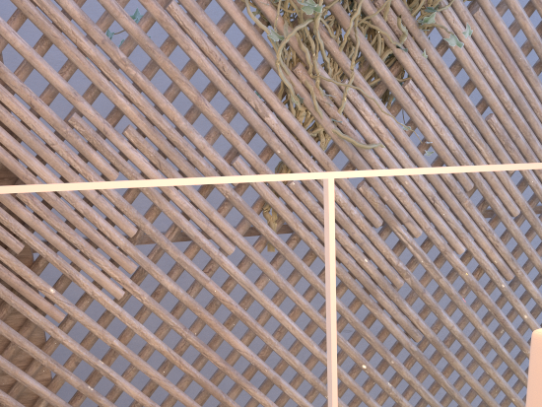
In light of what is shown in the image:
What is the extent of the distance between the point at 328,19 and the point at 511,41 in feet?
2.13

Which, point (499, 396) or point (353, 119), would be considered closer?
point (353, 119)

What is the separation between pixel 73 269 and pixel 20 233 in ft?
0.54

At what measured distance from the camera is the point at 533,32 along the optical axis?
2.93m

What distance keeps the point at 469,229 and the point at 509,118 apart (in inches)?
14.4

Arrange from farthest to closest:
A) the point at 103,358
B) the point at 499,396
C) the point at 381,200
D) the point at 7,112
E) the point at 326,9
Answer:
the point at 499,396
the point at 381,200
the point at 326,9
the point at 103,358
the point at 7,112

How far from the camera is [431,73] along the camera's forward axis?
279cm

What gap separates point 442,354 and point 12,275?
1467mm

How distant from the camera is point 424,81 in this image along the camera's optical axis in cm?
277

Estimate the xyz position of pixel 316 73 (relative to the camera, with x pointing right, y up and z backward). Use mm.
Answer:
(133, 344, -2603)

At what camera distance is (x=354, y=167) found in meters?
2.76

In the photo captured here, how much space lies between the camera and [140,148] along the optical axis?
2421mm

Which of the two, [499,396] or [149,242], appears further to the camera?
[499,396]

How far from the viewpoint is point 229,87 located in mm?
2519

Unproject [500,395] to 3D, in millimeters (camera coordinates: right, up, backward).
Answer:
(1309, -1044, -4537)

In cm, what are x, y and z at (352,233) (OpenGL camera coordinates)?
(26, -10, -270)

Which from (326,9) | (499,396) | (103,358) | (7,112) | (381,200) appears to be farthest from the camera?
(499,396)

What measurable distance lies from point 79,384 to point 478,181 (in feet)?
4.84

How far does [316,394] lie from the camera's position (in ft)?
8.95

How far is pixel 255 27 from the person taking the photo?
262cm

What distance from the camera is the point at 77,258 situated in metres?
2.34

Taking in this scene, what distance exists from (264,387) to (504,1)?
1.45m

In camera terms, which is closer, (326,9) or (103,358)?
(103,358)
